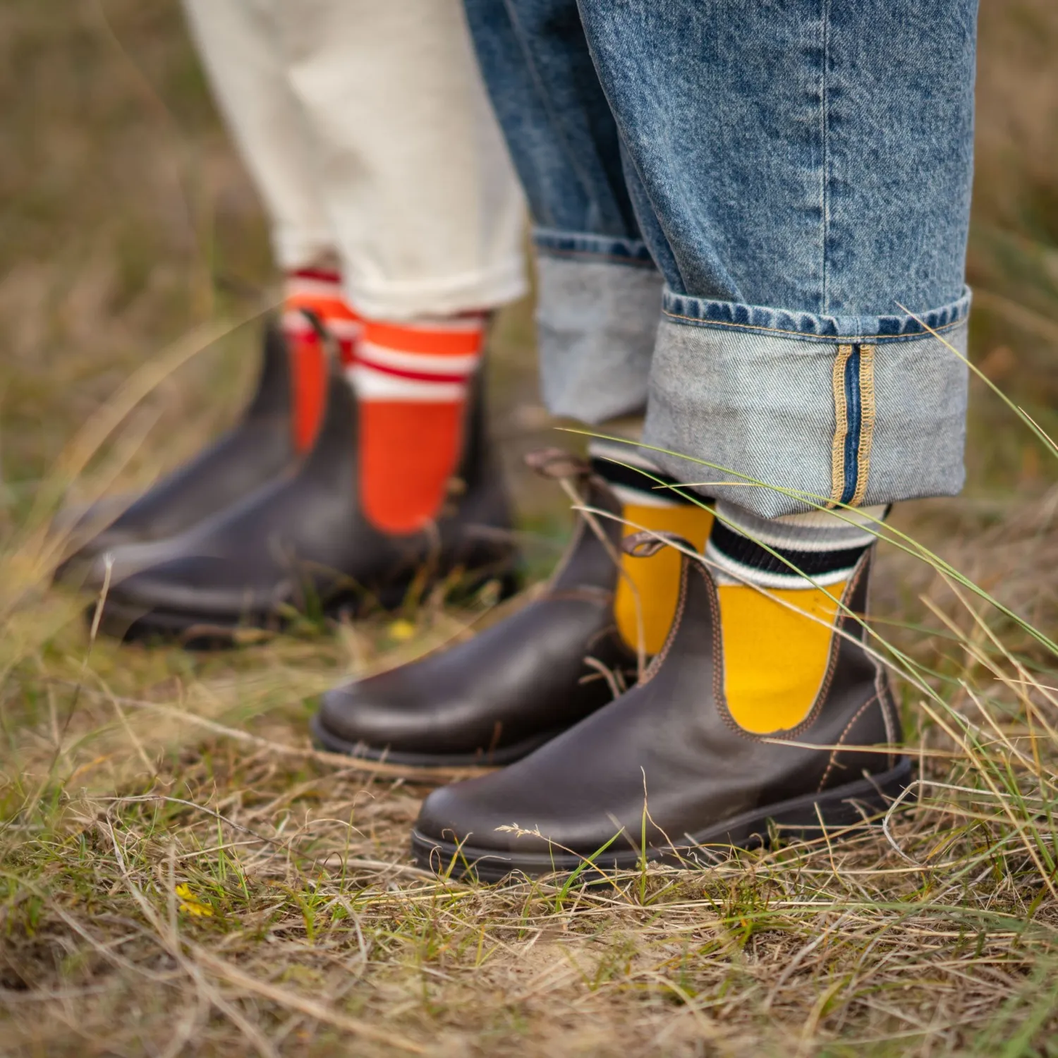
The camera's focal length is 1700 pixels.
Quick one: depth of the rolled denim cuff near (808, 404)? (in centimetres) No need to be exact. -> Close to 85 cm.
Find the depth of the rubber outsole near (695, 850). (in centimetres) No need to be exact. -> 94 cm or so.
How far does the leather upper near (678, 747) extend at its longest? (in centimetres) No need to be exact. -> 27 cm end to end.
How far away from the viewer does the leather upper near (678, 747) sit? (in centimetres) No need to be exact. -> Around 94 cm.
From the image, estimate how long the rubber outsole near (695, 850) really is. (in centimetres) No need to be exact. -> It measures roughly 27 cm.
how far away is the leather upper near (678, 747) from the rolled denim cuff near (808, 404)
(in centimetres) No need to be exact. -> Around 21 cm, point to point.
